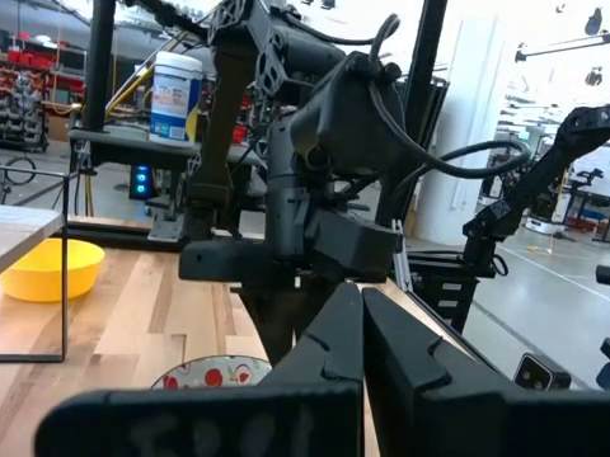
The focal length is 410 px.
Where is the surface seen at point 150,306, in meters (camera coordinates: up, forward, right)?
(-0.101, 0.539, -0.198)

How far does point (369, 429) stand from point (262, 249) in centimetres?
20.5

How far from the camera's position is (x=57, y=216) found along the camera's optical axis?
377mm

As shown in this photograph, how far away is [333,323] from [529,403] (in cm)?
4.7

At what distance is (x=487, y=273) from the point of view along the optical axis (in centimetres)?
85.7

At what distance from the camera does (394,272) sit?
2.547 ft

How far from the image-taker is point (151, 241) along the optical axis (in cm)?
76.4

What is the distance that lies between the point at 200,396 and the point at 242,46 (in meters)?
0.571

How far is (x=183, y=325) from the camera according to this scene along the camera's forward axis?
505 mm

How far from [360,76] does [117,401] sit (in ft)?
0.881

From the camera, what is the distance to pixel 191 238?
774mm

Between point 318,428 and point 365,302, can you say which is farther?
point 365,302

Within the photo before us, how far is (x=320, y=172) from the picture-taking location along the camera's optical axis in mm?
306

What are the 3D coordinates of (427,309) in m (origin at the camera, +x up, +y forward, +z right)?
(-0.132, 0.664, 0.201)

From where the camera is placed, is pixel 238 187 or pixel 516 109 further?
pixel 516 109

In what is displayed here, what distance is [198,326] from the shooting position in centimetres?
51.0

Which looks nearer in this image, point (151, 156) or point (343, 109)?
point (343, 109)
